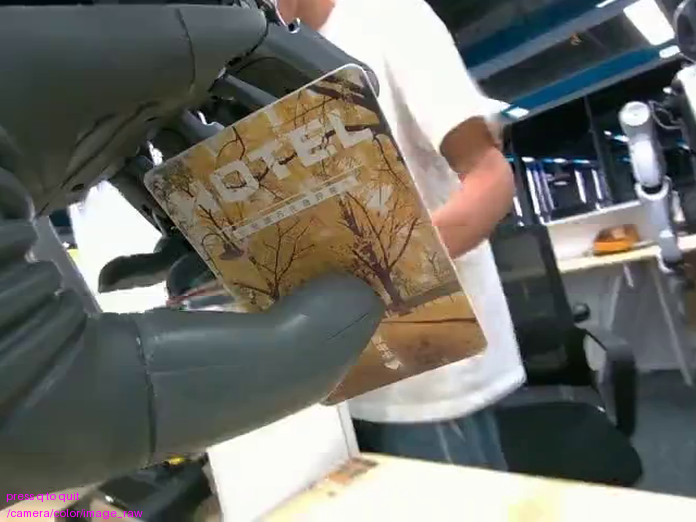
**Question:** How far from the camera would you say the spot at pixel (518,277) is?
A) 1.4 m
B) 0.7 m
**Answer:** A

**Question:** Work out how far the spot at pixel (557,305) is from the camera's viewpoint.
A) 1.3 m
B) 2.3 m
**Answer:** A

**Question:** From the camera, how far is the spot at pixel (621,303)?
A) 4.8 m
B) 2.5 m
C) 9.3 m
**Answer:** B

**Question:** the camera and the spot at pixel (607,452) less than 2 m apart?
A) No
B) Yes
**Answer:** B

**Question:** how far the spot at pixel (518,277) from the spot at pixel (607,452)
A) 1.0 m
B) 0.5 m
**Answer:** B

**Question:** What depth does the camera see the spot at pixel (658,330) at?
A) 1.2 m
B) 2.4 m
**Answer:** B

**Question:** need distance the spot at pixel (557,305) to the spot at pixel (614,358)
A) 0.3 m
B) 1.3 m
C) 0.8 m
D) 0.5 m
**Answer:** A

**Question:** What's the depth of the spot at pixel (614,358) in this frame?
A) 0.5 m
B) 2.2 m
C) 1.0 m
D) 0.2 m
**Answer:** C

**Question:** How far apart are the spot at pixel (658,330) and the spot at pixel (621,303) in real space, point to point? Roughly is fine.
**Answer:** 0.2 m

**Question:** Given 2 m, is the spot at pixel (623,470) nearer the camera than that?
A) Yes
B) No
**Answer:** A

